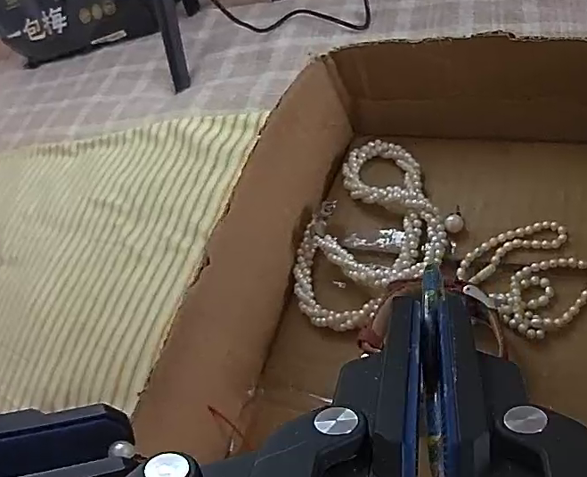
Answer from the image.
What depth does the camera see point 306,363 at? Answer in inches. About 9.6 in from the camera.
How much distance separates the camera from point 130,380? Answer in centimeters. Roughly 28.0 cm.
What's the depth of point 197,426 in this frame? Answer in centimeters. Somewhere near 21.4 cm.
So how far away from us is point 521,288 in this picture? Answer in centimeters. 22.0 cm, roughly.
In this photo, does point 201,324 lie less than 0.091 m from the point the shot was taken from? no
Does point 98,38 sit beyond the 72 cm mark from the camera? no
